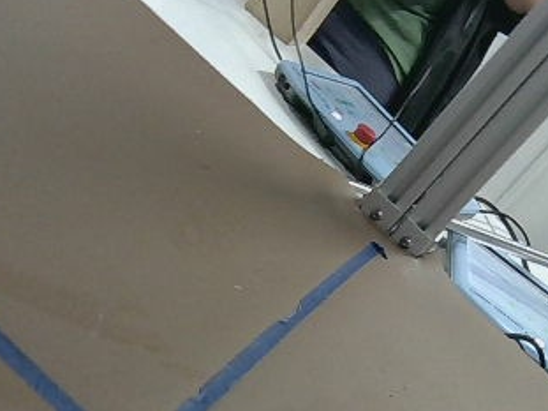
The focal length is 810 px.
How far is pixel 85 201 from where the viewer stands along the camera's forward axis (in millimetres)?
435

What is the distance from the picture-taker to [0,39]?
516 millimetres

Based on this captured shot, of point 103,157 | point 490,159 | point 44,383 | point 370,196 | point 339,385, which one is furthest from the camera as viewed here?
point 370,196

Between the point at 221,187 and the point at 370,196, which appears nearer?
the point at 221,187

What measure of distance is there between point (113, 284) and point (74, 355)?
5.8 cm

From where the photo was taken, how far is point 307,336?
0.462 m

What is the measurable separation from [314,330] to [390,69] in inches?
46.51

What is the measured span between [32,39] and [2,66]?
0.182 ft

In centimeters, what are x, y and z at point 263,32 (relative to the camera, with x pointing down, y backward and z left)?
(-26.5, -129.4, 1.4)

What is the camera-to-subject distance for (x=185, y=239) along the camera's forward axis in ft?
1.527

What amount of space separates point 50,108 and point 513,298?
2.182ft

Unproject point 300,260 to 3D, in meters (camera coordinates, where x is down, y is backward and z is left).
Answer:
(0.036, -0.531, -0.017)

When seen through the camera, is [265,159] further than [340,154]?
No

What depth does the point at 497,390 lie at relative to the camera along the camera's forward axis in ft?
1.833

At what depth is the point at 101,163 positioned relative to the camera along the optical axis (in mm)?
475

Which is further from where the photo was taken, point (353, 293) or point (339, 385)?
point (353, 293)

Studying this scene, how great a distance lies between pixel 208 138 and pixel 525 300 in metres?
0.572

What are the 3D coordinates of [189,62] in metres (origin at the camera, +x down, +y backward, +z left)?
(-0.114, -0.683, 0.067)

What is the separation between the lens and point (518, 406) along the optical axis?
0.560 m

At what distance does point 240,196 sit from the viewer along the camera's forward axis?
0.549 m

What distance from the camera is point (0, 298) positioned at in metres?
0.343

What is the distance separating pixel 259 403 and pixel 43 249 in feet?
0.398

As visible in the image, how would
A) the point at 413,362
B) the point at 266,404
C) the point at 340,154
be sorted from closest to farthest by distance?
the point at 266,404
the point at 413,362
the point at 340,154
